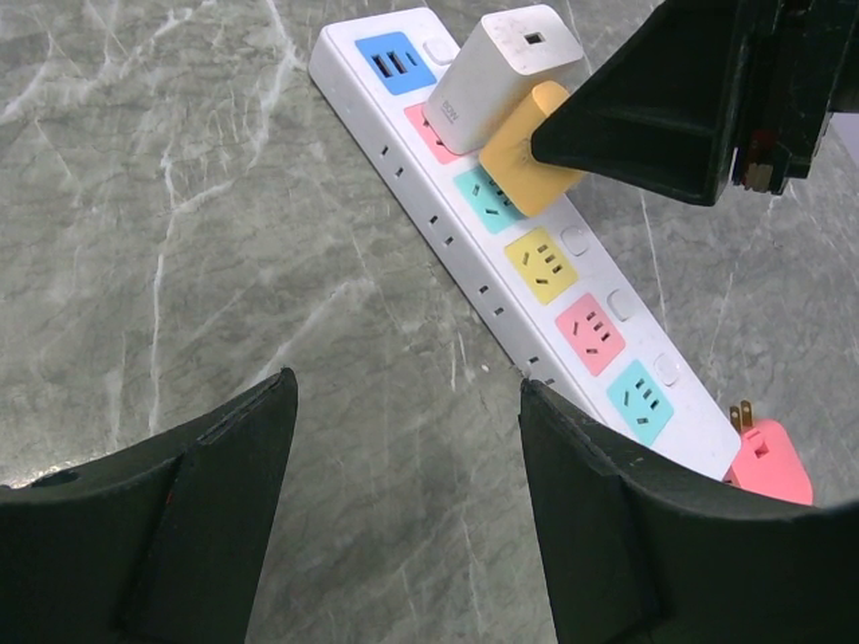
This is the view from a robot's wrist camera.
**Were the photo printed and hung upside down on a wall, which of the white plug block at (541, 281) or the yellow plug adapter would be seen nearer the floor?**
the yellow plug adapter

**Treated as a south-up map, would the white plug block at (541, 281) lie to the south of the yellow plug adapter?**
no

